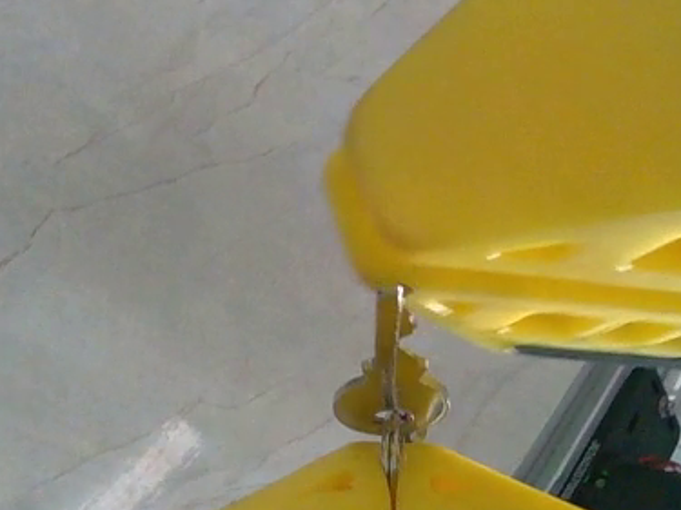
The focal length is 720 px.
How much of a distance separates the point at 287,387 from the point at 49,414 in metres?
0.092

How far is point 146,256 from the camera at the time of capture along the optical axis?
0.257 m

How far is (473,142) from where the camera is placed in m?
0.058

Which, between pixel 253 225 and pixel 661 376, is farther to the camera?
pixel 661 376

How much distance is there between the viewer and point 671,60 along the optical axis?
0.050 m

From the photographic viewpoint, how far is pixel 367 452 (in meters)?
0.088

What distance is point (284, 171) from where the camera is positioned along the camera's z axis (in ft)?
0.963

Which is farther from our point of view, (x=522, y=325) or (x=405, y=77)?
(x=522, y=325)

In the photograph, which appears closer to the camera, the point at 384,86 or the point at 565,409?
the point at 384,86

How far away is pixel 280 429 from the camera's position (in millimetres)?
293

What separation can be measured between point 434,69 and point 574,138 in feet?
0.045

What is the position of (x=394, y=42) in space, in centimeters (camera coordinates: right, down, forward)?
(2.6, -10.1, 33.3)

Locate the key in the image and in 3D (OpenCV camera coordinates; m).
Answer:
[391, 402], at (0.007, 0.020, 0.098)

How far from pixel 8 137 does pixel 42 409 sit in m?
0.087

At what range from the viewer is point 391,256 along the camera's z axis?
2.59 inches

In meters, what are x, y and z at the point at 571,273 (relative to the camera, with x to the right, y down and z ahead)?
(0.022, 0.002, 0.066)

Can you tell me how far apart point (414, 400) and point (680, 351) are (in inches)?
1.42

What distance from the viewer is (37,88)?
235 mm
